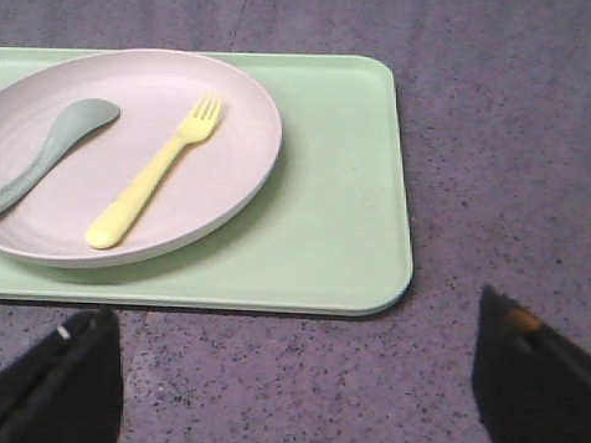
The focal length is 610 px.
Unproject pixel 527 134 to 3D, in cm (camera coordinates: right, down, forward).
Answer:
(17.2, -6.5, 45.8)

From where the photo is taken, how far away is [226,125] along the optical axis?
1.493ft

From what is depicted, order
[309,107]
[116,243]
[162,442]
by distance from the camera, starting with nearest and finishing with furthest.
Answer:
[162,442] < [116,243] < [309,107]

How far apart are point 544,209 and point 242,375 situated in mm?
223

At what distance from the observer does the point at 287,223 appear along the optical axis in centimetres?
38.9

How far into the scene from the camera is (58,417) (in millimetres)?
91

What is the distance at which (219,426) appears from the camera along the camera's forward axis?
11.82 inches

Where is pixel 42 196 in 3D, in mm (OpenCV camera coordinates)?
(-168, -17, 405)

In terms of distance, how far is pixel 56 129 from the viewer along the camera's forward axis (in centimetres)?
43.7

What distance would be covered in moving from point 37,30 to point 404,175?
15.51 inches

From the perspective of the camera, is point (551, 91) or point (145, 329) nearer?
point (145, 329)

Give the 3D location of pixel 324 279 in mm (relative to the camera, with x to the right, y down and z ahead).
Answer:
(17, 34, 358)

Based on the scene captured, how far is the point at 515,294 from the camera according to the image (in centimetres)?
35.3

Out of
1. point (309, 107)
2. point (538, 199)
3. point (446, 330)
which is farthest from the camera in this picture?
point (309, 107)

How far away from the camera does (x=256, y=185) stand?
1.249 feet

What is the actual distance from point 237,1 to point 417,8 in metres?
0.184

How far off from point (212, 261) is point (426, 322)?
0.420ft

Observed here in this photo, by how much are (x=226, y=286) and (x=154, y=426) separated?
0.087 meters

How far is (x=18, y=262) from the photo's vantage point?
0.370 meters

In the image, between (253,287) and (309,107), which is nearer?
(253,287)

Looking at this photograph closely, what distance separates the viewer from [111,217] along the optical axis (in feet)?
1.253

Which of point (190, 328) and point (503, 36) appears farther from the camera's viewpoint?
point (503, 36)

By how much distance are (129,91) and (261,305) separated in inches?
9.33
